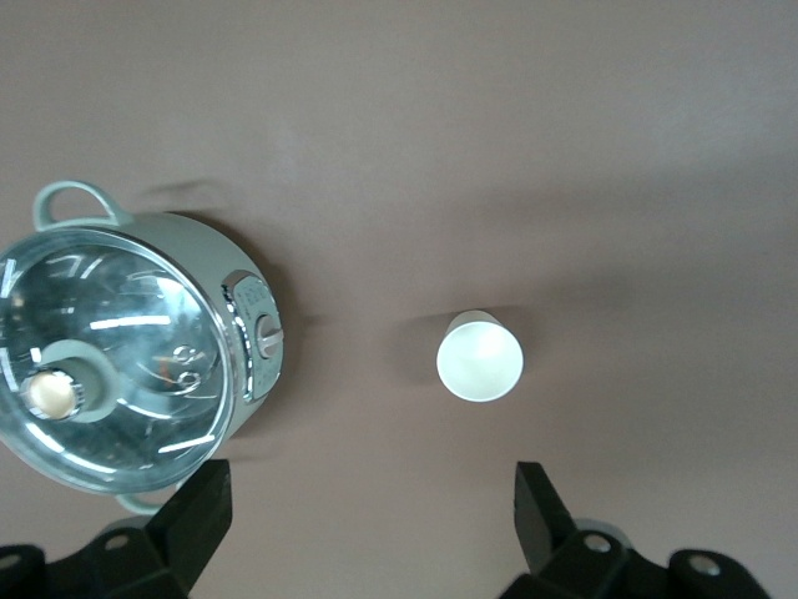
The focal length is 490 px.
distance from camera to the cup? 0.442 m.
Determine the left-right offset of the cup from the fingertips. Right: 0.081 m.
